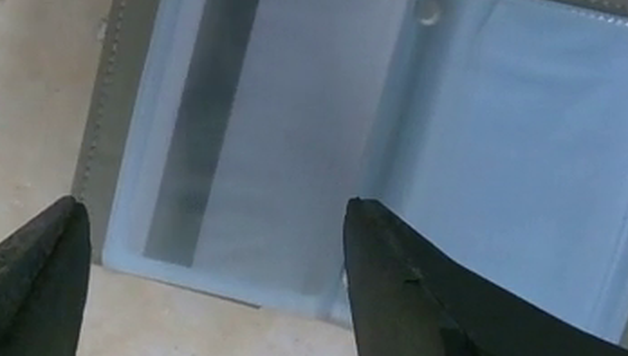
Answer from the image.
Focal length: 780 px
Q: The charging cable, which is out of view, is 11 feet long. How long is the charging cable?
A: The charging cable is 11 feet long.
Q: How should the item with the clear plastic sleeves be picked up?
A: Gently, by its edge, without creasing the plastic
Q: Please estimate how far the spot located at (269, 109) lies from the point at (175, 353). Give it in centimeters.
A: 7.8 cm
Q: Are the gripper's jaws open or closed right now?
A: Open
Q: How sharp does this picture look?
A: Fairly soft and slightly blurry
